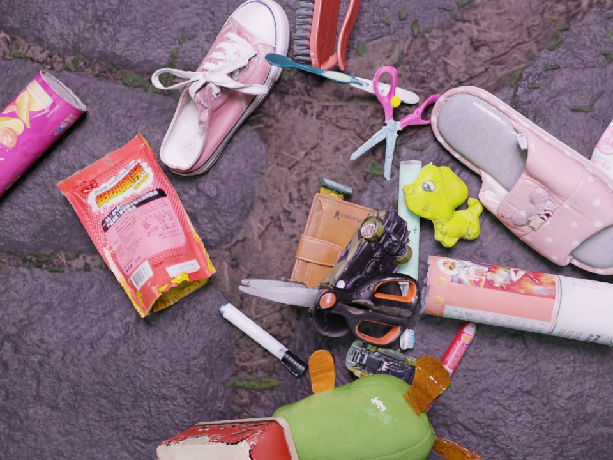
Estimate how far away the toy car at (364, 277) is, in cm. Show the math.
Edges: (375, 210), (374, 344)
Physical size parallel to the image plane: about 14.9 cm
Apparent size = sqrt((375 - 374)^2 + (344 - 210)^2) = 134 px
Focal length: about 590 px
Distance = focal length * physical size / apparent size = 590 * 14.9 / 134 = 65.6 cm
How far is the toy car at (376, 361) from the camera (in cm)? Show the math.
Edges: (346, 355), (414, 374)
Physical size parallel to the image plane: about 8.3 cm
Apparent size = sqrt((414 - 346)^2 + (374 - 355)^2) = 71 px
Distance = focal length * physical size / apparent size = 590 * 8.3 / 71 = 69.0 cm
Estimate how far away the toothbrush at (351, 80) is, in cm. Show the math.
Edges: (266, 56), (418, 99)
Physical size parallel to the image plane: about 18.6 cm
Apparent size = sqrt((418 - 266)^2 + (99 - 56)^2) = 158 px
Distance = focal length * physical size / apparent size = 590 * 18.6 / 158 = 69.5 cm
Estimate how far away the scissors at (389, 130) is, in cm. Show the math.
Edges: (397, 74), (350, 159)
Physical size parallel to the image plane: about 11.5 cm
Apparent size = sqrt((397 - 350)^2 + (159 - 74)^2) = 97 px
Distance = focal length * physical size / apparent size = 590 * 11.5 / 97 = 69.9 cm
